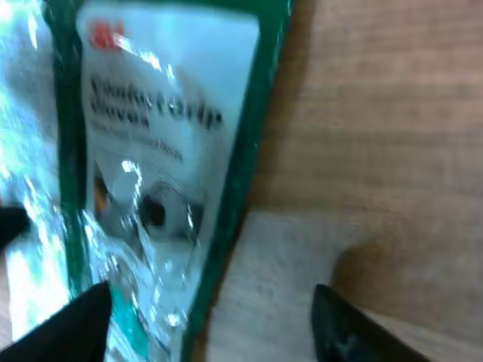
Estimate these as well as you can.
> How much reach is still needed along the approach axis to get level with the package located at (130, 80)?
Around 30 mm.
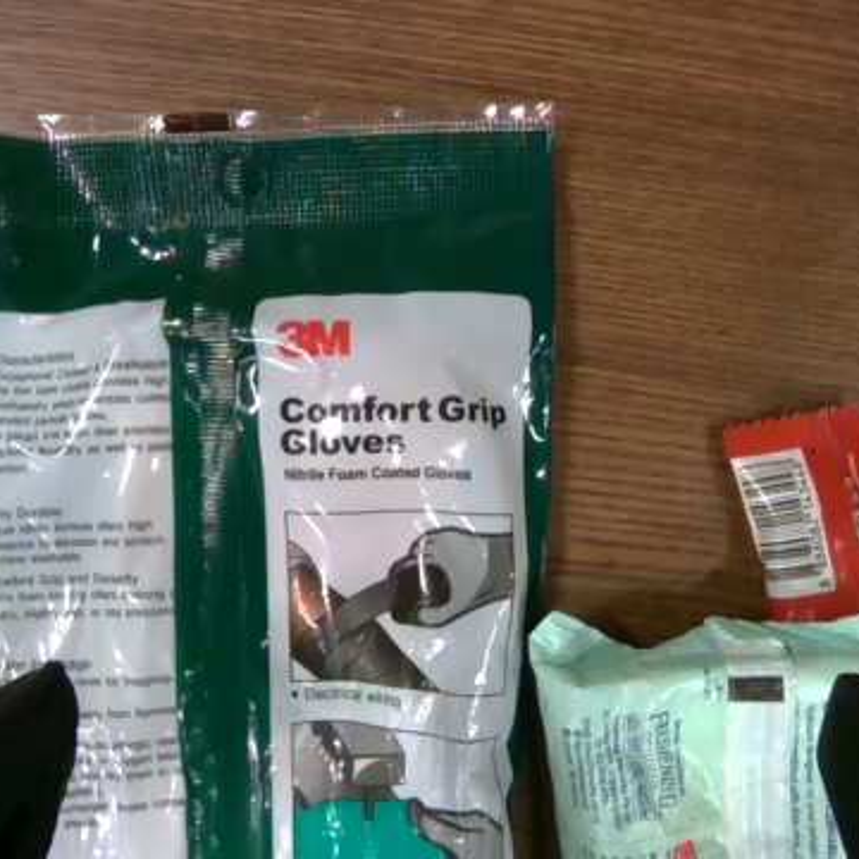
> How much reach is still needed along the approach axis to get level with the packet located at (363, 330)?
Around 98 mm.
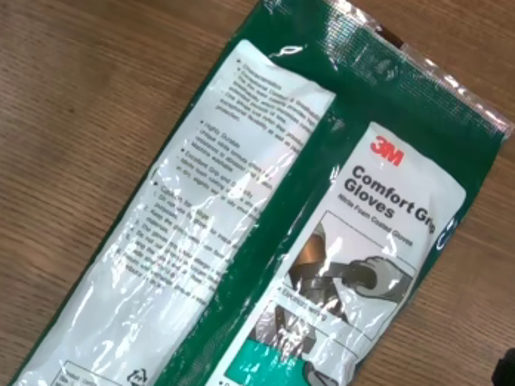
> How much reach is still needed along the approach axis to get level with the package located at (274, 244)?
Around 118 mm.
